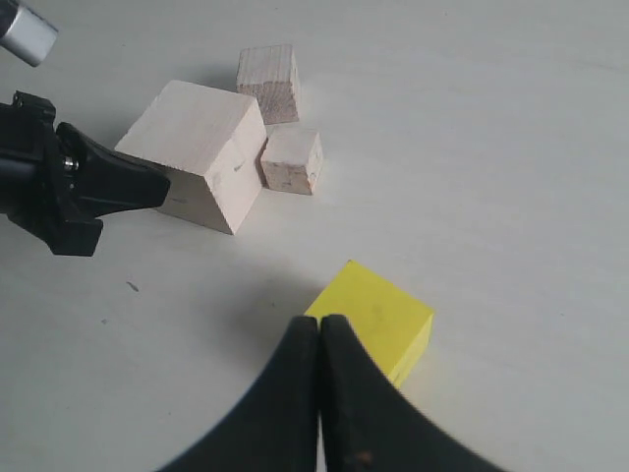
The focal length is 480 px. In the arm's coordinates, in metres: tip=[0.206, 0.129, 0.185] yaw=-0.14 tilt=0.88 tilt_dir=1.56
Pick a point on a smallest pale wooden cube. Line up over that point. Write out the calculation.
Smallest pale wooden cube: at (293, 154)
Going straight down, the gripper lands at: (359, 436)
Gap right in the picture ≈ -0.042 m
Gap up in the picture ≈ 0.201 m
Picture right, in the arm's axes = (cos(yaw), sin(yaw)) = (cos(-0.14), sin(-0.14)) = (0.990, -0.140)
Picture up, in the arm's axes = (-sin(yaw), cos(yaw)) = (0.140, 0.990)
Move = gap right * picture right + gap up * picture up = -0.042 * (0.990, -0.140) + 0.201 * (0.140, 0.990) = (-0.013, 0.205) m
Goal = tip + move = (0.206, 0.129) + (-0.013, 0.205) = (0.193, 0.334) m
Length of the move = sqrt((-0.013)^2 + 0.205^2) = 0.205 m
Lined up before moving (within 0.02 m)? 0.205 >= 0.02, so no
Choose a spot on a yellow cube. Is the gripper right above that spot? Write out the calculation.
Yellow cube: at (391, 324)
Going straight down, the gripper lands at: (359, 436)
Gap right in the picture ≈ 0.023 m
Gap up in the picture ≈ 0.053 m
Picture right, in the arm's axes = (cos(yaw), sin(yaw)) = (cos(-0.14), sin(-0.14)) = (0.990, -0.140)
Picture up, in the arm's axes = (-sin(yaw), cos(yaw)) = (0.140, 0.990)
Move = gap right * picture right + gap up * picture up = 0.023 * (0.990, -0.140) + 0.053 * (0.140, 0.990) = (0.030, 0.049) m
Goal = tip + move = (0.206, 0.129) + (0.030, 0.049) = (0.236, 0.178) m
Length of the move = sqrt(0.030^2 + 0.049^2) = 0.057 m
Lined up (within 0.02 m)? 0.057 >= 0.02, so no
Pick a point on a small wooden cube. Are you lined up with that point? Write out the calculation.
Small wooden cube: at (203, 133)
Going straight down, the gripper lands at: (359, 436)
Gap right in the picture ≈ -0.101 m
Gap up in the picture ≈ 0.197 m
Picture right, in the arm's axes = (cos(yaw), sin(yaw)) = (cos(-0.14), sin(-0.14)) = (0.990, -0.140)
Picture up, in the arm's axes = (-sin(yaw), cos(yaw)) = (0.140, 0.990)
Move = gap right * picture right + gap up * picture up = -0.101 * (0.990, -0.140) + 0.197 * (0.140, 0.990) = (-0.072, 0.209) m
Goal = tip + move = (0.206, 0.129) + (-0.072, 0.209) = (0.134, 0.338) m
Length of the move = sqrt((-0.072)^2 + 0.209^2) = 0.221 m
Lined up (within 0.02 m)? 0.221 >= 0.02, so no
